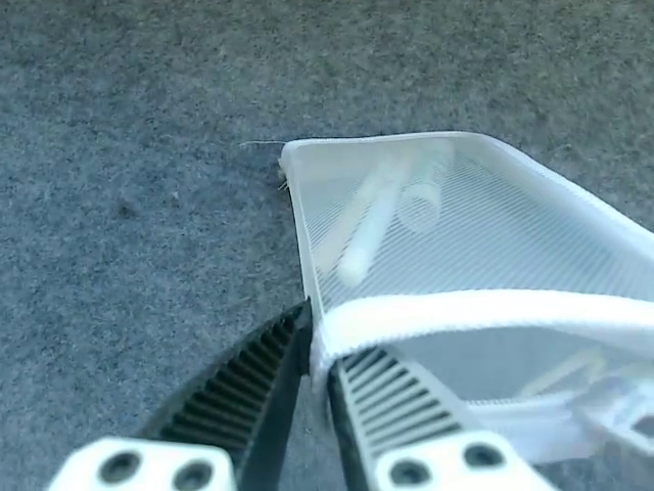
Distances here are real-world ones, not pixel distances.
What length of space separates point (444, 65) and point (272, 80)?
0.117 meters

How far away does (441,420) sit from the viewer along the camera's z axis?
8.2 cm

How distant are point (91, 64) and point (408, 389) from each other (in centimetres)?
33.9

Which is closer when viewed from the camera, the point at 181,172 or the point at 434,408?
the point at 434,408

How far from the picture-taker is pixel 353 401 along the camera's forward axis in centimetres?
9.1

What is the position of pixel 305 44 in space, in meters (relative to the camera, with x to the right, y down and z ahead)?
(-0.016, -0.141, 0.324)

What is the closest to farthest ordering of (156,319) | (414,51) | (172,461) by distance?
(172,461) < (156,319) < (414,51)

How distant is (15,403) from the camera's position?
27.1 centimetres

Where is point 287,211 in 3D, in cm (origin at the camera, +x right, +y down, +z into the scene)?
(-2.6, -2.2, 29.3)

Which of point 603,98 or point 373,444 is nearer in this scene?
point 373,444

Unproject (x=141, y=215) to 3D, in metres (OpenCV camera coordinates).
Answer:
(-0.120, -0.020, 0.297)

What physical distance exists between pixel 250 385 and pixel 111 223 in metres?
0.239

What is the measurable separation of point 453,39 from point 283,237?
181mm

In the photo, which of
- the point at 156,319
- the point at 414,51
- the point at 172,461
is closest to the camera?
the point at 172,461

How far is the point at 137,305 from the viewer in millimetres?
282

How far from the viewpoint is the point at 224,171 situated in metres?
0.302

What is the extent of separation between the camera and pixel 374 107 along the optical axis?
1.012 feet

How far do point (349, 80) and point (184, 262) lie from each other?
0.164 meters

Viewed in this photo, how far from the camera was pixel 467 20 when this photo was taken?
1.059 ft

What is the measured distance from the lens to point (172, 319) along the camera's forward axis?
27.9 cm

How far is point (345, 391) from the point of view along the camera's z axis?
0.310 ft

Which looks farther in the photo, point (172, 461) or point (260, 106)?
point (260, 106)
